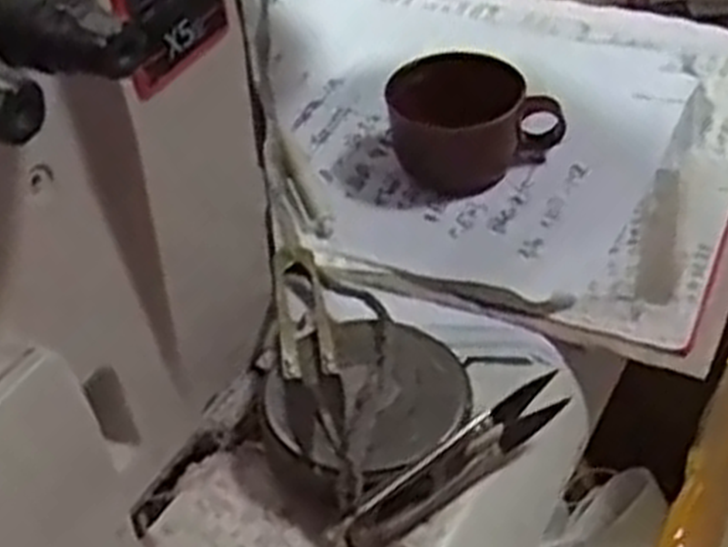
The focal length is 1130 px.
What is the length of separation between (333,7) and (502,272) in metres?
0.272

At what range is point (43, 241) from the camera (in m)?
0.336

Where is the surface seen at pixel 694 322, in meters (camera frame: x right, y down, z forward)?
(0.136, 0.020, 0.459)

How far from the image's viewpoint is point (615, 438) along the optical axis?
0.971 m

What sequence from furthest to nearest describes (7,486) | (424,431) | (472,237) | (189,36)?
(472,237), (424,431), (189,36), (7,486)

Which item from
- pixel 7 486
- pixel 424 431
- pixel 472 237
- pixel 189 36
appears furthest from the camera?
pixel 472 237

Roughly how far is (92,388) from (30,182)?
0.085 metres

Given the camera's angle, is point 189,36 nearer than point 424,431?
Yes

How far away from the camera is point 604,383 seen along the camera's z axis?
0.469 meters

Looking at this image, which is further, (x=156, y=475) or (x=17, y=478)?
(x=156, y=475)

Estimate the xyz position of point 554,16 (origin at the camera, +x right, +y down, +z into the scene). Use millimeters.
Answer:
(115, -155, 673)

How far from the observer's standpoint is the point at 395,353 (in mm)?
431

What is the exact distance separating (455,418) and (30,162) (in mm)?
176

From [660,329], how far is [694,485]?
10.88 inches

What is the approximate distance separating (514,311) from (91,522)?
0.652ft

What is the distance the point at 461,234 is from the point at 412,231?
0.022 metres

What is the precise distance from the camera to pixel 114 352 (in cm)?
38.0

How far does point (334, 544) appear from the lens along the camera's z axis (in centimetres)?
37.8

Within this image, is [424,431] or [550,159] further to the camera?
[550,159]

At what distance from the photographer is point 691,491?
2.284ft

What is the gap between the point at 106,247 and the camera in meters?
0.363

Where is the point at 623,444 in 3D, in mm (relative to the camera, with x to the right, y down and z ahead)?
(225, 148, 969)

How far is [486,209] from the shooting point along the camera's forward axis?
0.528 metres
